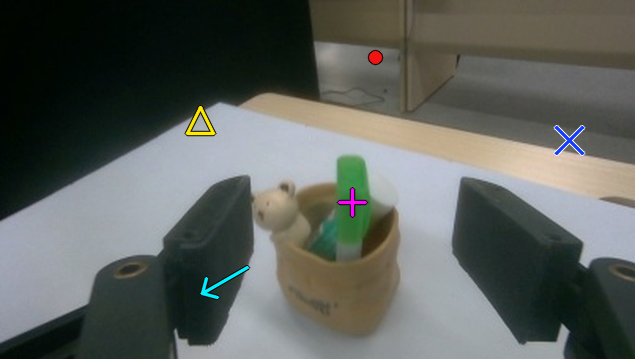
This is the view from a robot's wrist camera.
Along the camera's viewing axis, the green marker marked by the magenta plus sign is 0.153 m out.
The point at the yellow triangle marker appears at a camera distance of 0.528 m.
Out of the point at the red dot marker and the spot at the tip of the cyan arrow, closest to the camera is the spot at the tip of the cyan arrow.
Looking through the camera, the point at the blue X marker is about 1.450 m away.
